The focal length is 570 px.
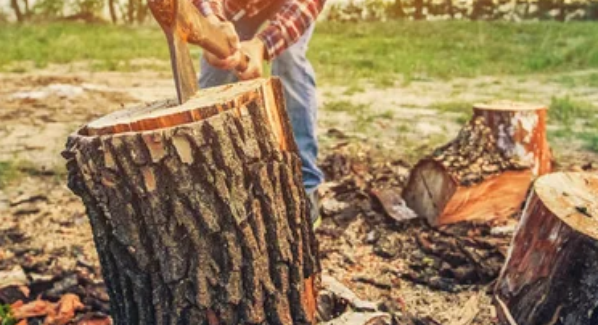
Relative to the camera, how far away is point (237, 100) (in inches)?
66.5

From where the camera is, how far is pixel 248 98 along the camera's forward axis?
1744 mm

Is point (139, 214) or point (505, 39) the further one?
point (505, 39)

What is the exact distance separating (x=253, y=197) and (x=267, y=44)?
4.28ft

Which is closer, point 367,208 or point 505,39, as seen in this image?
point 367,208

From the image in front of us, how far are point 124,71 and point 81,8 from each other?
1014 inches

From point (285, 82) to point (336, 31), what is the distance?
14146mm

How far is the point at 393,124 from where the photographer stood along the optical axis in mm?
6482

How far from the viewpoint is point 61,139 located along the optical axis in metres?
5.66

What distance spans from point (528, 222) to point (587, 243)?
339 mm

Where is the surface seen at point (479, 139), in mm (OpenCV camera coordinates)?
(1139, -148, 3796)

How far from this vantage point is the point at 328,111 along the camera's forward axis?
7.13 meters

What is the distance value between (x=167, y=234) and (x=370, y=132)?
4.64m

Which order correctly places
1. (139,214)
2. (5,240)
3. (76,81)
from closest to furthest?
(139,214) → (5,240) → (76,81)

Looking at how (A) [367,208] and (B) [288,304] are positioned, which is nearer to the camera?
(B) [288,304]

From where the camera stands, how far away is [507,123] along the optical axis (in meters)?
4.08

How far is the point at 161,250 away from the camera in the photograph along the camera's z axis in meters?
1.62

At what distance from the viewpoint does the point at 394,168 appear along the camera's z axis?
4878 mm

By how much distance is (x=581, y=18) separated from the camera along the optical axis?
88.0 feet

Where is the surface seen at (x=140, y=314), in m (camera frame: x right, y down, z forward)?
(-0.48, 0.46, 1.70)

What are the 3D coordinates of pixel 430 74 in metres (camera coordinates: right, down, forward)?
(2.29, -1.55, 10.46)

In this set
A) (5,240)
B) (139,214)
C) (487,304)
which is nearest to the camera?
(139,214)

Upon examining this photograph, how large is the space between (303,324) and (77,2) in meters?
35.3
